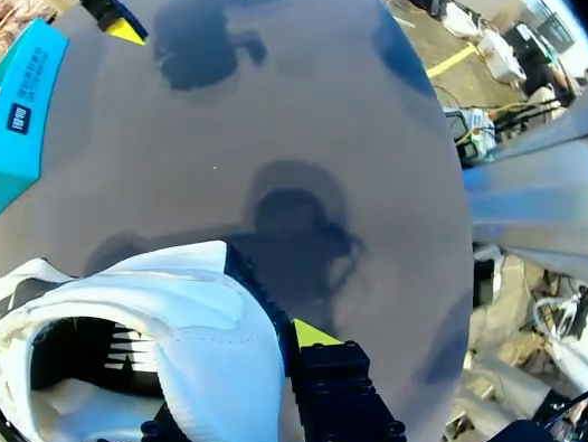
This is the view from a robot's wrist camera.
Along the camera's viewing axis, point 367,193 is twenty-five centimetres out.
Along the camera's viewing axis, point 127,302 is six centimetres out.
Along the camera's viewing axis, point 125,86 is twenty-three centimetres out.
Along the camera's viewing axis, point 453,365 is twenty-five centimetres out.
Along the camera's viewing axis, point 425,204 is twenty-five centimetres out.
